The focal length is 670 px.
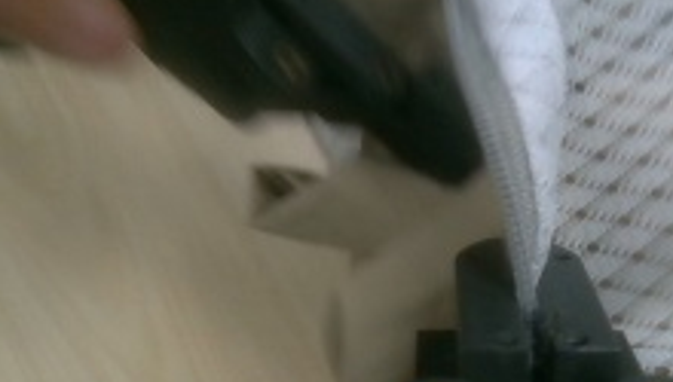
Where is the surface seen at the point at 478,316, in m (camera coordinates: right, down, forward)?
(0.018, 0.016, 0.082)

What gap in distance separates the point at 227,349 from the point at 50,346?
0.168ft

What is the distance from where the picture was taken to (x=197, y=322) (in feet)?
0.693

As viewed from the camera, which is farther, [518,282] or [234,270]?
[234,270]

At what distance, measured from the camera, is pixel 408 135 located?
0.121m

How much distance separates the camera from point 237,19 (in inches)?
4.52

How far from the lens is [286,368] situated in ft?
0.667

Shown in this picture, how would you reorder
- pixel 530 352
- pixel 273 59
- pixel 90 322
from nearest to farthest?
pixel 530 352
pixel 273 59
pixel 90 322

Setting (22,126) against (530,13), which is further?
(22,126)

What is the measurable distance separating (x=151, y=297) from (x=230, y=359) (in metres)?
0.032

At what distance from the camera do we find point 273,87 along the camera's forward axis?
0.112m

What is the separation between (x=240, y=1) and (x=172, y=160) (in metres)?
0.131

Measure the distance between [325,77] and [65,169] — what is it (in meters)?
0.162

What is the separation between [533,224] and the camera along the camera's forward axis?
8.7cm

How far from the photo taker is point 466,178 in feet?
0.416

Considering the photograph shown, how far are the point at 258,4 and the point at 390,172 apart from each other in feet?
0.129

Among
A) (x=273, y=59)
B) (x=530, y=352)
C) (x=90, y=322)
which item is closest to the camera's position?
(x=530, y=352)

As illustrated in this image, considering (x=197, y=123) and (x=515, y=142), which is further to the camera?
(x=197, y=123)

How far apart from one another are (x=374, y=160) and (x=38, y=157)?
0.151 meters

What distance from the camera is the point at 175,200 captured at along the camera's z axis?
231 millimetres

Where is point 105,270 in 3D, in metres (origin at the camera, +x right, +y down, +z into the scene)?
(-0.071, 0.025, 0.220)

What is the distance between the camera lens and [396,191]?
134mm

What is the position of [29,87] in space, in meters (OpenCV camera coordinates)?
(-0.104, -0.035, 0.253)
